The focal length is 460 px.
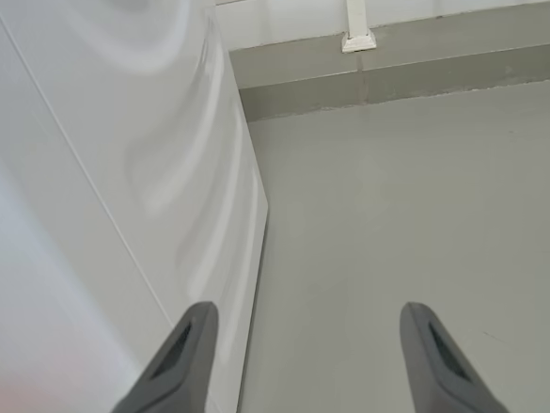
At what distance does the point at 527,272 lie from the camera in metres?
0.58

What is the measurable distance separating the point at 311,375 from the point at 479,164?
19.46 inches

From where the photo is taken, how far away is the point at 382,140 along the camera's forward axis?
931mm

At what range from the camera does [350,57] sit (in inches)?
43.07

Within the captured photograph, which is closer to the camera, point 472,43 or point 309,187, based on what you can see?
point 309,187

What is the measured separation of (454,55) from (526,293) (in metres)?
0.61

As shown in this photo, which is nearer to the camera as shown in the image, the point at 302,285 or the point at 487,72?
the point at 302,285

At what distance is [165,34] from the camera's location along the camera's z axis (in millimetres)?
433

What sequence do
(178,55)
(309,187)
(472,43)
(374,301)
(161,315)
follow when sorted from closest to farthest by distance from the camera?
1. (161,315)
2. (178,55)
3. (374,301)
4. (309,187)
5. (472,43)

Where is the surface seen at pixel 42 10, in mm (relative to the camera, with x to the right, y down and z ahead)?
(-121, -101, 263)

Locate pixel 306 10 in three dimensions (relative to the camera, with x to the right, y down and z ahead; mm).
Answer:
(76, -465, 1198)

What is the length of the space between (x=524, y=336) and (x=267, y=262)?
0.36 metres

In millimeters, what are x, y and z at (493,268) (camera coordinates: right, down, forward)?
(289, 81, 597)

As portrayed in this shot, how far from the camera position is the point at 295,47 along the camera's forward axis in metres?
1.23

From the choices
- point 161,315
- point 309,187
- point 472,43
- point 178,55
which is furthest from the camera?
point 472,43

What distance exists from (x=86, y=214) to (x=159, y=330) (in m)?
0.11

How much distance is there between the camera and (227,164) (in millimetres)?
586

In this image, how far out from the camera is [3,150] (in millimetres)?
217

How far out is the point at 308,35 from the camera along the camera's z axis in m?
1.24

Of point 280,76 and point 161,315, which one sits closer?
point 161,315

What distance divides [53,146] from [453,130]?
2.661 ft

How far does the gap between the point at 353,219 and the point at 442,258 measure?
0.530ft

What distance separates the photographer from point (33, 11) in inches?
10.02
